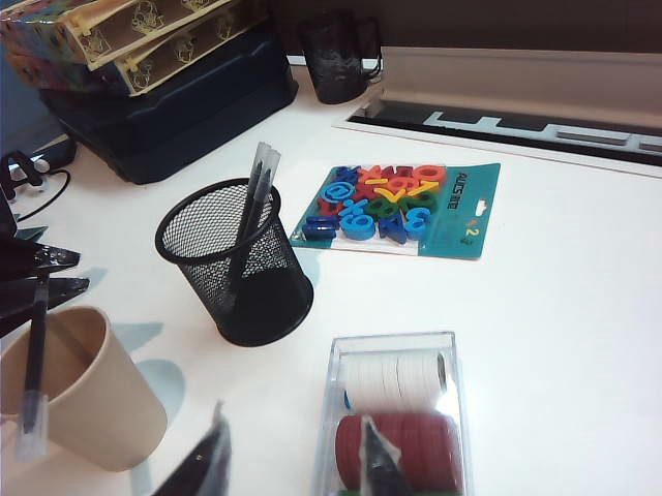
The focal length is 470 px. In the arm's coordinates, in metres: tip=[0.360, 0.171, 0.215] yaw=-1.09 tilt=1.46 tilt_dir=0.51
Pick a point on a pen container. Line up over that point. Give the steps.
Pen container: pixel (251, 284)
Where the gripper would land: below the image
Error right in the image ≈ -0.083 m
Error up in the image ≈ 0.187 m
Image right, in the arm's axes = (cos(yaw), sin(yaw)) = (cos(-1.09), sin(-1.09)) = (0.462, -0.887)
Image up, in the arm's axes = (-sin(yaw), cos(yaw)) = (0.887, 0.462)
Move = error right × image right + error up × image up = -0.083 × (0.462, -0.887) + 0.187 × (0.887, 0.462) = (0.128, 0.160) m
Goal = tip + move = (0.360, 0.171) + (0.128, 0.160) = (0.488, 0.331) m
Length of the move = √(0.128² + 0.160²) = 0.205 m
Lined up before moving (within 0.02 m)? 0.205 ≥ 0.02, so no
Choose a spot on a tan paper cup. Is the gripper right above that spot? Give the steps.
Tan paper cup: pixel (107, 415)
Where the gripper would land: below the image
Error right in the image ≈ -0.158 m
Error up in the image ≈ 0.099 m
Image right, in the arm's axes = (cos(yaw), sin(yaw)) = (cos(-1.09), sin(-1.09)) = (0.462, -0.887)
Image up, in the arm's axes = (-sin(yaw), cos(yaw)) = (0.887, 0.462)
Move = error right × image right + error up × image up = -0.158 × (0.462, -0.887) + 0.099 × (0.887, 0.462) = (0.015, 0.186) m
Goal = tip + move = (0.360, 0.171) + (0.015, 0.186) = (0.375, 0.357) m
Length of the move = √(0.015² + 0.186²) = 0.187 m
Lined up (within 0.02 m)? 0.187 ≥ 0.02, so no
